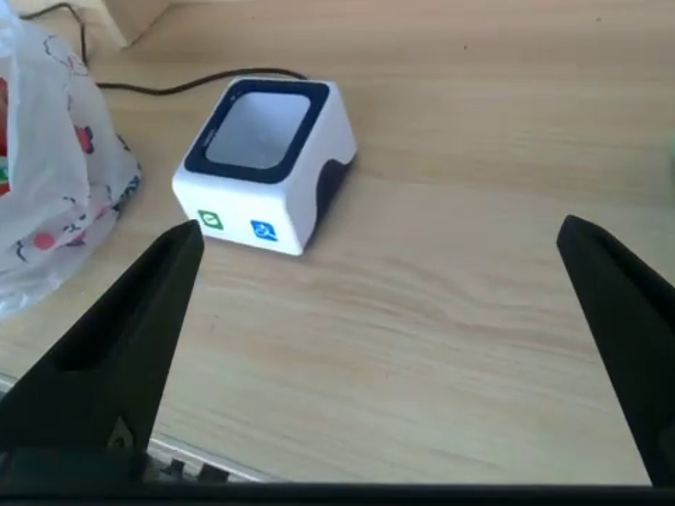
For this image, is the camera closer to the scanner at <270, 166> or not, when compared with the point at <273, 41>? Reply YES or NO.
YES

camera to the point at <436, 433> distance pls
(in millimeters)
234mm

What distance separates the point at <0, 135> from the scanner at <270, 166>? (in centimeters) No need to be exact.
27cm

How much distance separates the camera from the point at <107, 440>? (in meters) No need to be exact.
0.07m

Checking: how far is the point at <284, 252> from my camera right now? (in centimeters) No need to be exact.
31cm

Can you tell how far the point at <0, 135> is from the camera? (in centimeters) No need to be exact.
40cm

